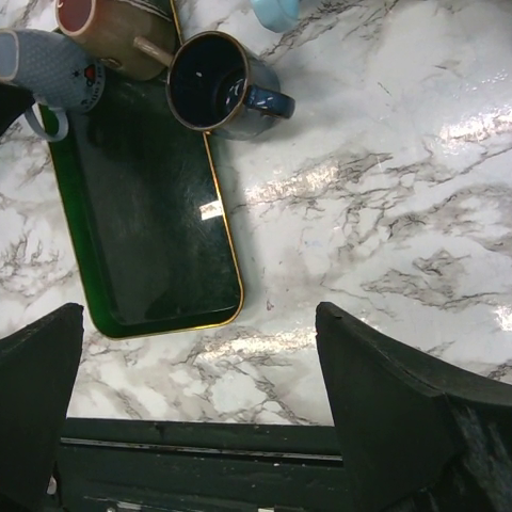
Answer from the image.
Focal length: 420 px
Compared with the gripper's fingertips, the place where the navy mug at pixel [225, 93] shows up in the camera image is higher.
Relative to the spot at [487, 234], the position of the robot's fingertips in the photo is lower.
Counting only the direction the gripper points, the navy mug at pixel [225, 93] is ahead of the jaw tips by 24.0 cm.
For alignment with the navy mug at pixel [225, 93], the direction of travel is right.
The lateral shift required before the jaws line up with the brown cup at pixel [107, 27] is 7.3 cm left.
